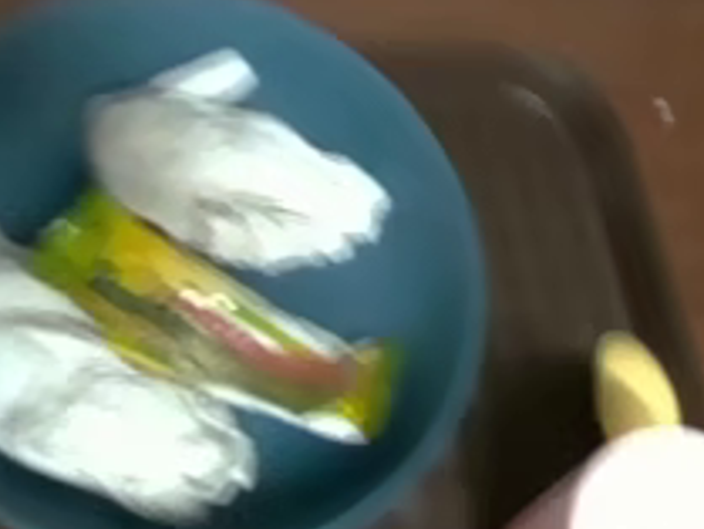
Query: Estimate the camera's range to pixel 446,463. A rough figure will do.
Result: about 396 mm
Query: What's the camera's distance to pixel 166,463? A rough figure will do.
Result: about 342 mm
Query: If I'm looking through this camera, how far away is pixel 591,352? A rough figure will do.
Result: about 432 mm
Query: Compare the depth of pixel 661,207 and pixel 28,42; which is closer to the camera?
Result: pixel 28,42
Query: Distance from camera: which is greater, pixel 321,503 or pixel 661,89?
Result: pixel 661,89
